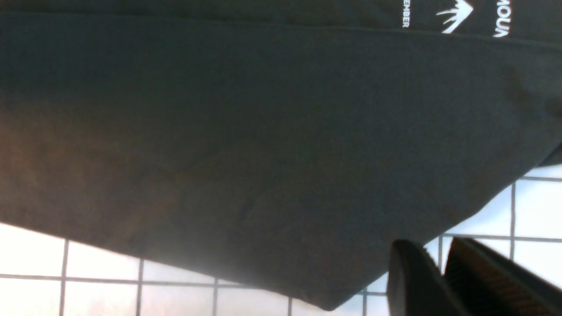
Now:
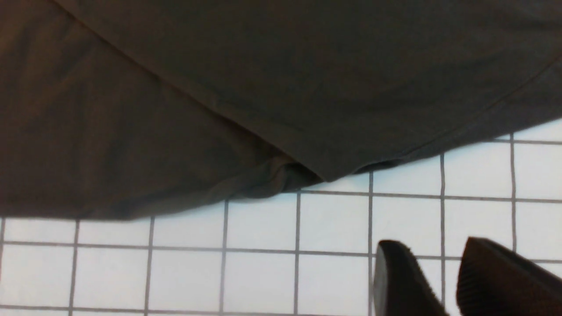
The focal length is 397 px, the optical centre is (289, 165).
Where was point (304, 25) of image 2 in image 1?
out of view
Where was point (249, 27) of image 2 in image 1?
out of view
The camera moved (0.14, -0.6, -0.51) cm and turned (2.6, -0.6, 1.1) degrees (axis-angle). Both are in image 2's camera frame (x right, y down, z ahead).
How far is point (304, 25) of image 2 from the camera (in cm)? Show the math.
In image 1: out of view, so can't triangulate
Depth ≈ 27.8 cm
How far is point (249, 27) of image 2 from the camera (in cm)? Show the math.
In image 1: out of view, so can't triangulate
Depth ≈ 27.8 cm
